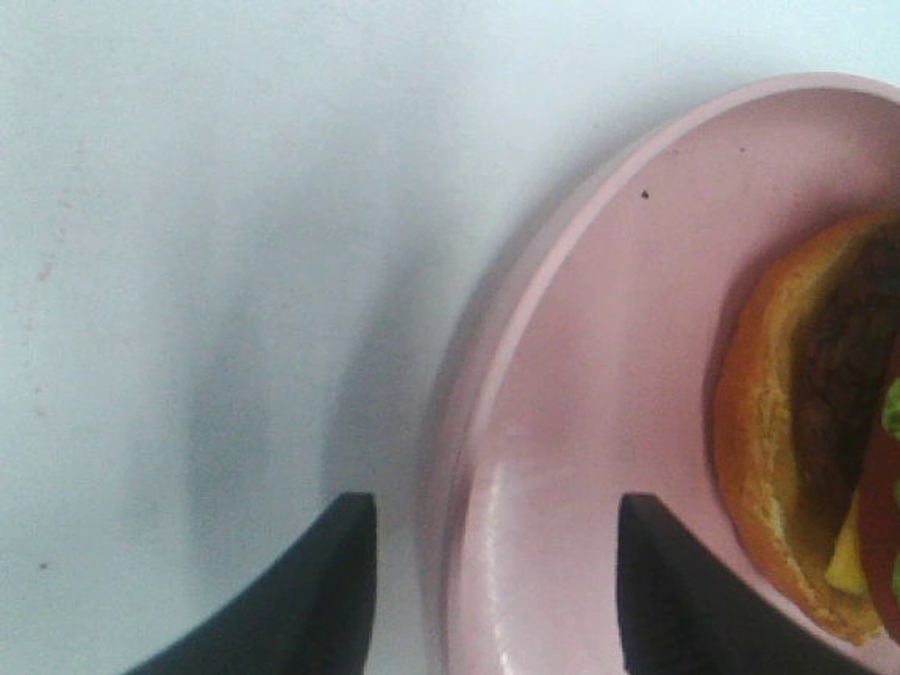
Prompt: Say how the jaws should travel, in their own frame, to arrive at the pink plate near 594,391. Reply in plain English.
Response: 22 mm right, 0 mm up and 57 mm forward in the gripper frame.

Prompt: How far must you still advance to be level with the burger near 875,452? Reply in plain English.
Response: Approximately 35 mm.

Prompt: Align with the burger near 875,452: left or right? Reply in plain English.
Response: Right!

